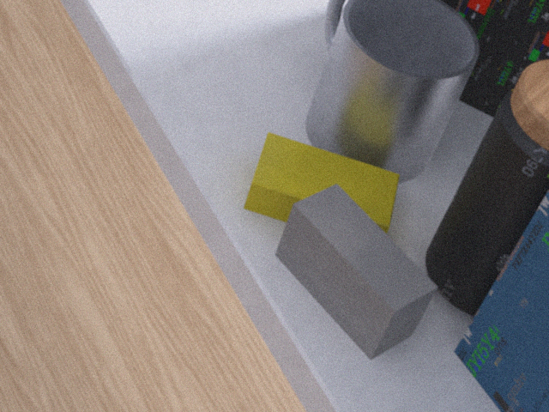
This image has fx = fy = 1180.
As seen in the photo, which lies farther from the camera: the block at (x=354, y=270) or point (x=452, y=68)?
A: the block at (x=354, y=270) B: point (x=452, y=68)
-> B
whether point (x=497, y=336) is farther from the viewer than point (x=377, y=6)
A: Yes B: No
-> B
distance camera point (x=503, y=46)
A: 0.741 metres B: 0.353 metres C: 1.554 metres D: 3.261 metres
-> A
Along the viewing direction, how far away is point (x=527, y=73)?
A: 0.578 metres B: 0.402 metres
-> A
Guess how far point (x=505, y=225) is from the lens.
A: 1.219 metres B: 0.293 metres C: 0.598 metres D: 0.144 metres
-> C
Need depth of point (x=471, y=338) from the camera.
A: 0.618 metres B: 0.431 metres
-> A
